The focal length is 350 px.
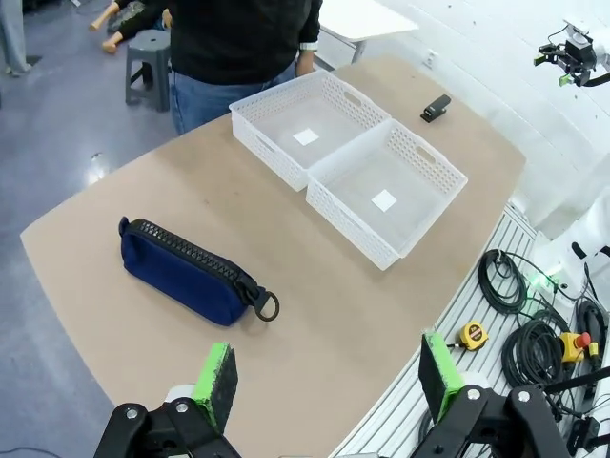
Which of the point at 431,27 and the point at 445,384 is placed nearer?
the point at 445,384

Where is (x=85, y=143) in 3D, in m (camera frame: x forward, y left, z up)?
(1.656, 1.253, 0.514)

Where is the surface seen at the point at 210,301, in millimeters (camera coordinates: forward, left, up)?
(468, 132, -95)

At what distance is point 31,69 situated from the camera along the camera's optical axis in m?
1.89

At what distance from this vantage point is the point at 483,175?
80.9cm

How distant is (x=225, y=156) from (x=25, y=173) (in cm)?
164.5

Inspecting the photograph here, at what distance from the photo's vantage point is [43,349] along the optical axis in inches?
42.78

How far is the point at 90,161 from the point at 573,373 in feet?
7.43

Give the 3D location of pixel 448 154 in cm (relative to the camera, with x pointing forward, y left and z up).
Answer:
(81.4, -36.9, 20.2)

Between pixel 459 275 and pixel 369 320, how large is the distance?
224 mm

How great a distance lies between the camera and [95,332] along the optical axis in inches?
16.72

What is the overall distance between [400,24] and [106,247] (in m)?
1.43

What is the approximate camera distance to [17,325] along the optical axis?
1093 millimetres

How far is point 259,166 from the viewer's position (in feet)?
2.14

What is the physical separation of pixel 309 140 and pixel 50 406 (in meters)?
1.38

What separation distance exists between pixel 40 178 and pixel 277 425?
184.0cm

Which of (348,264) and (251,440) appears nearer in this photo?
(251,440)

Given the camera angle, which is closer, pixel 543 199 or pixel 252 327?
pixel 252 327

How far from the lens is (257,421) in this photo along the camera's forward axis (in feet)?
1.37

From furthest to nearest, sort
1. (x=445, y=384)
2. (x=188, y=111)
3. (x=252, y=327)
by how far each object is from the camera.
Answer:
(x=188, y=111)
(x=252, y=327)
(x=445, y=384)

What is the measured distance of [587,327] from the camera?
0.79 m

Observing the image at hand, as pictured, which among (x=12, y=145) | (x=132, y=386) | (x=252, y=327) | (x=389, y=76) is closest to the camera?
(x=132, y=386)

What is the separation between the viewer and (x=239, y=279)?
0.43 metres
